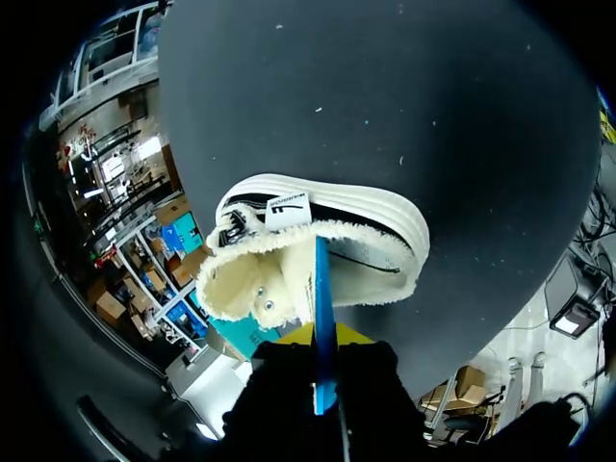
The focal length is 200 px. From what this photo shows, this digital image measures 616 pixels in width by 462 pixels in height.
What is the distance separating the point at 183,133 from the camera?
28.6 cm

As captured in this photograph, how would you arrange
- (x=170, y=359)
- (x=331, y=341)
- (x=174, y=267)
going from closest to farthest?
(x=331, y=341) → (x=174, y=267) → (x=170, y=359)

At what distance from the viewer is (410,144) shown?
0.11 m

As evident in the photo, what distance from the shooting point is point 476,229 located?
0.368 ft

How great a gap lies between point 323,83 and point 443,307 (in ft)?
0.74

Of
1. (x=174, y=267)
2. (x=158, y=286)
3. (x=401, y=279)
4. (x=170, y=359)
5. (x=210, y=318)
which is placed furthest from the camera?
(x=170, y=359)

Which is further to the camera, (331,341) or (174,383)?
(174,383)

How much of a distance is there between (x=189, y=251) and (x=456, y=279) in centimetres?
162.5

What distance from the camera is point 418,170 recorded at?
0.12 m

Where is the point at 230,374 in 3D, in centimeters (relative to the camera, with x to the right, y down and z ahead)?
(-170.5, 242.3, 295.5)

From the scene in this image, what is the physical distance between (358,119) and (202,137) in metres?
0.27

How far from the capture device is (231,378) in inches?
114.06

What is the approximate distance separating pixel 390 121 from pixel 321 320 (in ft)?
0.42

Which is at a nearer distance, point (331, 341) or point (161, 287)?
point (331, 341)

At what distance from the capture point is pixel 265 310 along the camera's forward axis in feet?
0.58

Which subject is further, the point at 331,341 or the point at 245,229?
the point at 245,229

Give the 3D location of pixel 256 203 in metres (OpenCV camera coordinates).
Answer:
(-0.060, -0.039, 0.179)

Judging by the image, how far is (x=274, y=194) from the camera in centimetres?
17.2

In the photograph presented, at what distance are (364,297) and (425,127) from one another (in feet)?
0.42

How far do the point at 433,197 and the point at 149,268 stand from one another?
3.08 metres

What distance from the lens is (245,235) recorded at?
137mm

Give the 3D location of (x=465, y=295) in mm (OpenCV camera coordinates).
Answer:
(131, 45, 146)

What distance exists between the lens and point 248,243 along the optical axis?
12.5 cm
